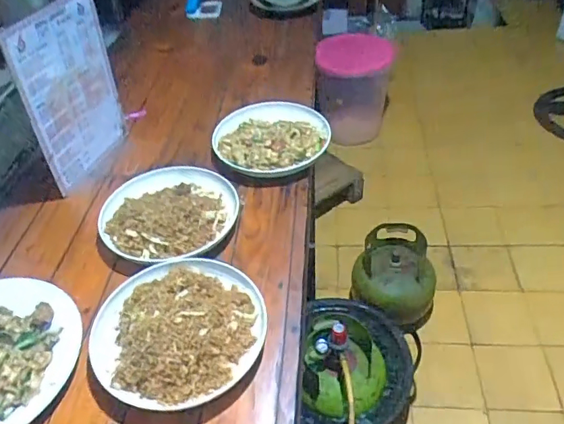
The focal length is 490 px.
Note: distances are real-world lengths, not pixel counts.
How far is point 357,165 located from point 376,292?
0.645 meters

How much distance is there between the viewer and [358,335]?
125.0 centimetres

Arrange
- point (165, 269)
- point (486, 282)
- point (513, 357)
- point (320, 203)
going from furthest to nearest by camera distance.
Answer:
point (320, 203) > point (486, 282) > point (513, 357) > point (165, 269)

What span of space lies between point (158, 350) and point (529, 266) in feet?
4.577

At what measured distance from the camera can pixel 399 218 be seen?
6.352ft

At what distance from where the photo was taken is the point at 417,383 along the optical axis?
1337 mm

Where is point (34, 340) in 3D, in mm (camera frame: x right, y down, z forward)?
(-307, 159, 607)

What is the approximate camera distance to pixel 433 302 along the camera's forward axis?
1486 mm

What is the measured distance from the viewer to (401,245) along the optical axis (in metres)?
1.445

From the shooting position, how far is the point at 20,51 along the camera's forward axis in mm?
692

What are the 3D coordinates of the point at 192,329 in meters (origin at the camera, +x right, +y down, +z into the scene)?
(-0.107, 0.141, 0.589)

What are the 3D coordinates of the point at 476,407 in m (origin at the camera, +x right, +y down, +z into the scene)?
(0.517, 0.519, 1.303)

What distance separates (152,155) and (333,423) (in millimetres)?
754

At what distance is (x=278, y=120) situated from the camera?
0.940 m

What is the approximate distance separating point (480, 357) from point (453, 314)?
0.461 feet

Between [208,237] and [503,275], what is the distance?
1.183 m

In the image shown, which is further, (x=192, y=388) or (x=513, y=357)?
(x=513, y=357)

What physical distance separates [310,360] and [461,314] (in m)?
0.544

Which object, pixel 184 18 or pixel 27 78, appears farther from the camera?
pixel 184 18

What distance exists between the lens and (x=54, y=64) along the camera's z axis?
76.0 cm

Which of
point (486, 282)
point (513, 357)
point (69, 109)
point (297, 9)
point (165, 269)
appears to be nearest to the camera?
point (165, 269)

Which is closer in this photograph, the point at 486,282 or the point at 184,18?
the point at 184,18

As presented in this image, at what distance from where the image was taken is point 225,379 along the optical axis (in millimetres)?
578
